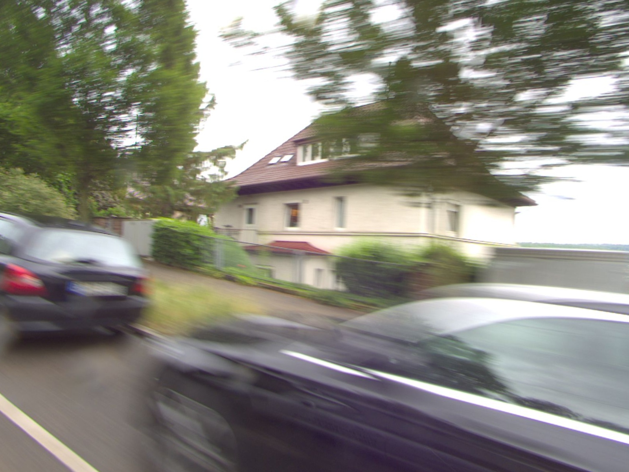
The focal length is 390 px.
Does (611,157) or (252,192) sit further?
(252,192)

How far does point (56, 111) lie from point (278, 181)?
10603mm

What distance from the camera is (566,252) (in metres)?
5.86

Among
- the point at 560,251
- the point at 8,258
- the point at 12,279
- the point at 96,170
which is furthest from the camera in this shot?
the point at 96,170

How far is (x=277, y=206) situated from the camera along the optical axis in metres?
18.4

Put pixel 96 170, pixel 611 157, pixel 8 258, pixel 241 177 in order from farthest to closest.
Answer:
pixel 241 177 > pixel 96 170 > pixel 8 258 > pixel 611 157

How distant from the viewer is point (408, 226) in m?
13.4

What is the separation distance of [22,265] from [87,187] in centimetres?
546

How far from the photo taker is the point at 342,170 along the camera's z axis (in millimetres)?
5088

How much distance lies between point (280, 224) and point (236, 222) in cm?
366

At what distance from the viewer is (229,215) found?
21.2 metres

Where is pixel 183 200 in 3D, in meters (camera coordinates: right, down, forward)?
(-5.94, -1.57, 17.77)

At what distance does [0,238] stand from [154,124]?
3795 mm

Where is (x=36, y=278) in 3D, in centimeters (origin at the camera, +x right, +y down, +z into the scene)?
(-283, 42, 398)

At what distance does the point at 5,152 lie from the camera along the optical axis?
12.7 meters

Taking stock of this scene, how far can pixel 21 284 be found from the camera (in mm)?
3995

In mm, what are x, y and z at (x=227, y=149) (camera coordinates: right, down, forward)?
(-3976, -3795, 17833)

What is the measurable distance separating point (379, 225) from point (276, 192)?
20.1 ft

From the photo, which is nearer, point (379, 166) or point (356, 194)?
point (379, 166)

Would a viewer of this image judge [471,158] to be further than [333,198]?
No

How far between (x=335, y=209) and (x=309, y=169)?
108 inches

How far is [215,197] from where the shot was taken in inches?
631

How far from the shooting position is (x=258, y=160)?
22.7 m
